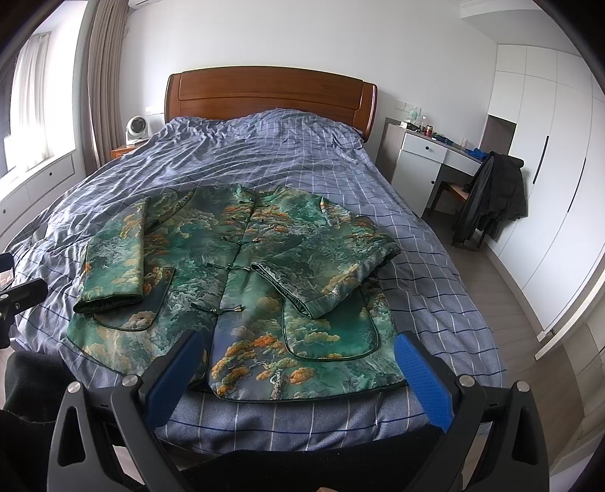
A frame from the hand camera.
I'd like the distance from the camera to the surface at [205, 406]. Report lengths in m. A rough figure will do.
0.24
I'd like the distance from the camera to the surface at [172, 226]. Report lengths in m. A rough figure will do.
0.50
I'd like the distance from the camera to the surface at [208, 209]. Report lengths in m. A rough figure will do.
0.58
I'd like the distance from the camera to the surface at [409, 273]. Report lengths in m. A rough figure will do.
0.50
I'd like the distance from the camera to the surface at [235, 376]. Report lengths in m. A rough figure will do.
0.26
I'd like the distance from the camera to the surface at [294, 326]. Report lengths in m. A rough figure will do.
0.33
